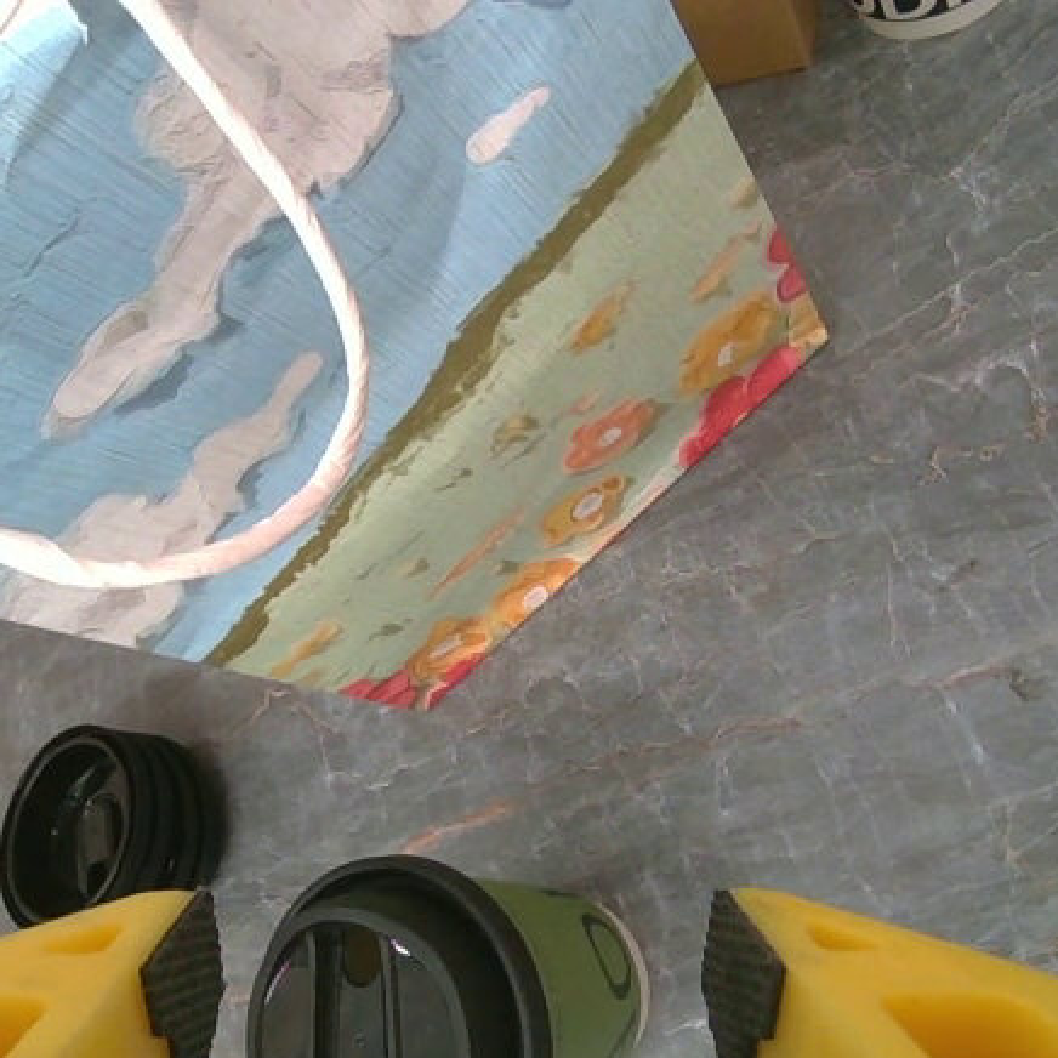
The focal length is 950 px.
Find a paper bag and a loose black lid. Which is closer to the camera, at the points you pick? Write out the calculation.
Paper bag: at (280, 365), depth ~ 21.3 cm
Loose black lid: at (110, 828), depth ~ 41.0 cm
Comparison: 21.3 < 41.0
Answer: paper bag
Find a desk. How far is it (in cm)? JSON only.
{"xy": [981, 610], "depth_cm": 28.8}
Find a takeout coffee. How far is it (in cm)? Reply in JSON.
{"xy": [401, 1032], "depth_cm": 22.7}
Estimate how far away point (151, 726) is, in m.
0.473
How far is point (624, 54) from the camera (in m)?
0.202
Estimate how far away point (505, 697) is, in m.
0.370
